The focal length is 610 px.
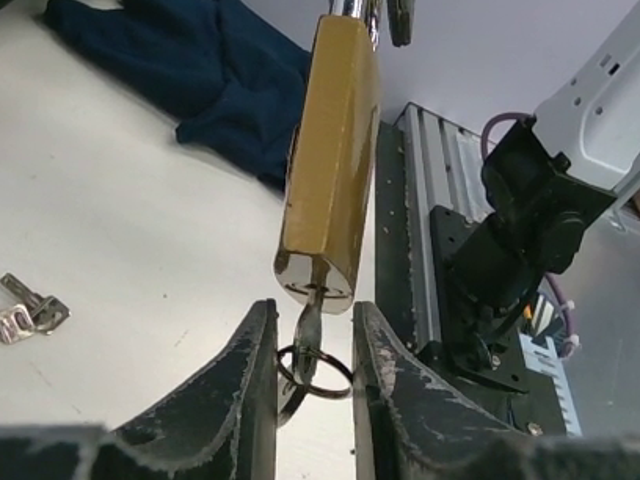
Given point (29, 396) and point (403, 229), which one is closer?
point (29, 396)

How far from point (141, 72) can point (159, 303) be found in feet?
0.738

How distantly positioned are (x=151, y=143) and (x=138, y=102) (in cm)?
5.2

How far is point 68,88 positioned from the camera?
48.1 centimetres

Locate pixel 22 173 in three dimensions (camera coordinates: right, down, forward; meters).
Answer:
(-0.193, -0.043, 0.398)

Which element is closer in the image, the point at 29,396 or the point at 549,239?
the point at 29,396

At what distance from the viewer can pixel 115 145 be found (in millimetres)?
458

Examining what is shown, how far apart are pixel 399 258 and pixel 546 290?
0.153m

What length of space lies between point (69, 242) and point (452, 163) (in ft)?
1.466

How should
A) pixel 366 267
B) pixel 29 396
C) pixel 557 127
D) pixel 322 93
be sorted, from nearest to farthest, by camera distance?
pixel 322 93 < pixel 29 396 < pixel 557 127 < pixel 366 267

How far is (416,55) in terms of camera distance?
0.717 m

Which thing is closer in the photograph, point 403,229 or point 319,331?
point 319,331

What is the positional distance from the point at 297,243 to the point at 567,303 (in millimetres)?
507

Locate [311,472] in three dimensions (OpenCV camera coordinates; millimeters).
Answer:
(-1, 35, 93)

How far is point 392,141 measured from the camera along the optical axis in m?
0.697

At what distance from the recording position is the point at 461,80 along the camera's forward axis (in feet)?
2.407

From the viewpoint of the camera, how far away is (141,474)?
0.033 metres

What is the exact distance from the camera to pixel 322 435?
74mm

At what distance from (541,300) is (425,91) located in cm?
31.2

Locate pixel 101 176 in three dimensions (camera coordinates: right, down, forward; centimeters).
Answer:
(-15.3, -4.4, 42.8)

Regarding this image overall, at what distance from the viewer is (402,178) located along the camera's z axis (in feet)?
2.094

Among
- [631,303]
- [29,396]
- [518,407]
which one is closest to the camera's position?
[29,396]

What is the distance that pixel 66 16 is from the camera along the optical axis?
0.517 meters
